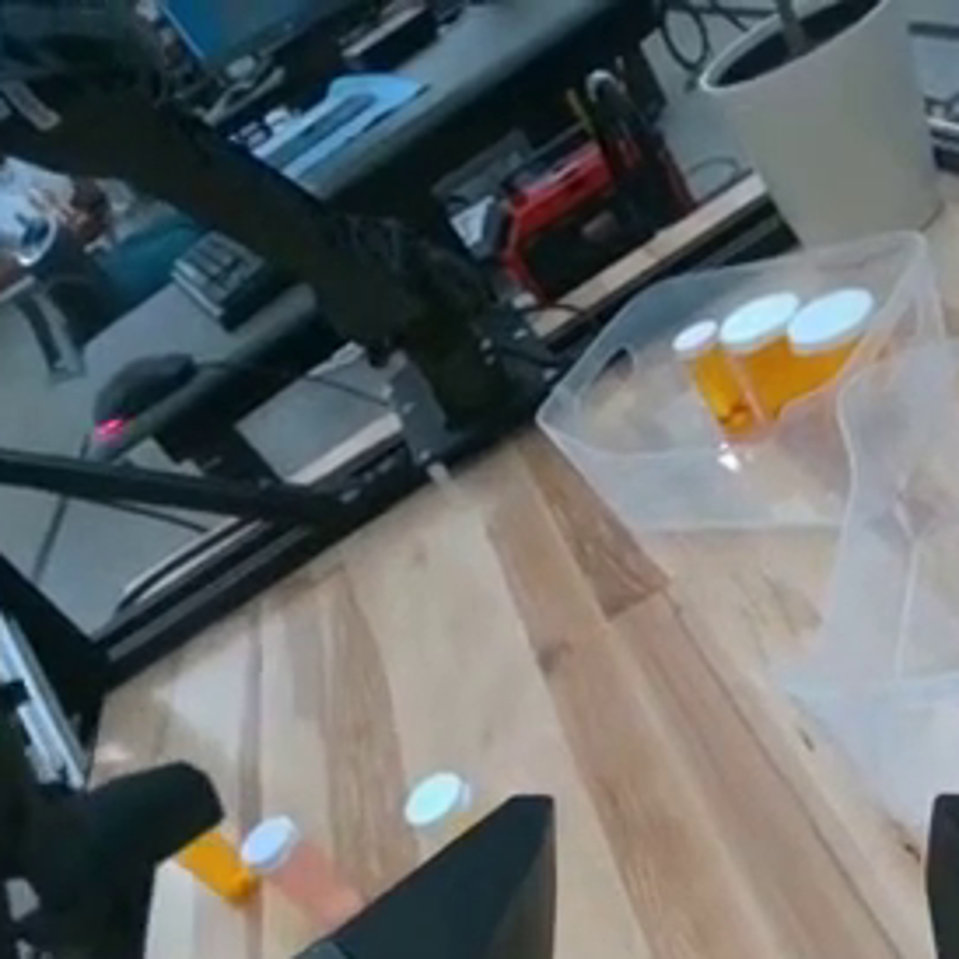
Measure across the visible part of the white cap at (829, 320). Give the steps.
Actual size: about 4.4 cm
Endpoints: (788, 335), (874, 306)
Size in pixels = sqrt((874 - 788)^2 + (335 - 306)^2) = 91 px
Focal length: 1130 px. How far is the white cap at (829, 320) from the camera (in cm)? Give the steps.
Depth = focal length * actual size / size in pixels = 1130 * 4.4 / 91 = 54.6 cm
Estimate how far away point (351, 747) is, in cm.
63.4
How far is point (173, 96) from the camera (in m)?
0.56
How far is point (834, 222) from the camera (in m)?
0.73
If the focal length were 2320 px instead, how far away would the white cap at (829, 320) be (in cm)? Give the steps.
Depth = focal length * actual size / size in pixels = 2320 * 4.4 / 91 = 112.2 cm
